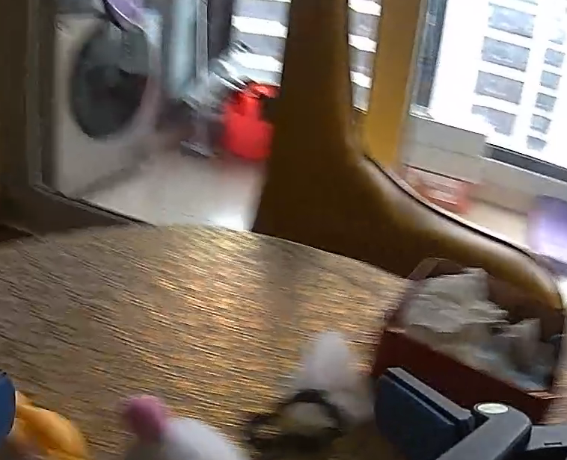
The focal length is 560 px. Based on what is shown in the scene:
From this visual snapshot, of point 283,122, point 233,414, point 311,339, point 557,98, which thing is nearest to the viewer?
point 233,414

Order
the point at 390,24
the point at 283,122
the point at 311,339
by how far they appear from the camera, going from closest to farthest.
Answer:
the point at 311,339, the point at 283,122, the point at 390,24

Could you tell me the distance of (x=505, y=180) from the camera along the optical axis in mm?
2441

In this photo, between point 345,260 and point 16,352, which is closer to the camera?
point 16,352

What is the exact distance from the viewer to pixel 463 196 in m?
2.359

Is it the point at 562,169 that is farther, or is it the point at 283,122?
the point at 562,169

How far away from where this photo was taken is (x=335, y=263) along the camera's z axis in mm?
693

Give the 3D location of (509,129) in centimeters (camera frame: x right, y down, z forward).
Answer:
(107.6, -46.7, 246.6)

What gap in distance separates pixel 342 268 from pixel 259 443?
317 millimetres

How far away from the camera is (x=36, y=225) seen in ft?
5.303

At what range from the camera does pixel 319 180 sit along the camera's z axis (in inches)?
38.69

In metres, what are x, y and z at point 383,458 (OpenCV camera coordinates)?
(0.084, 0.180, 0.415)

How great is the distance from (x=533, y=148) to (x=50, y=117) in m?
2.092

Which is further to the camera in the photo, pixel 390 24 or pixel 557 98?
pixel 557 98

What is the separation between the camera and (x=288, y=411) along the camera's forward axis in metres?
0.427

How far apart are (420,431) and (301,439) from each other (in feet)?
1.080

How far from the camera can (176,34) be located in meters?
2.418

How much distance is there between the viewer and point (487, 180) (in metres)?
2.464

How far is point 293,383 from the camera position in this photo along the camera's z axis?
0.448 meters

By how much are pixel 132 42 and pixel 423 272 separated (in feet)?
5.685

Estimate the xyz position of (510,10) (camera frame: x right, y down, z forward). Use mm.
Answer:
(1062, -984, 2260)

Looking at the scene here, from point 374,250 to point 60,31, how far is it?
4.183ft

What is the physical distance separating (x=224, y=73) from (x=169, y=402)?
2.443m
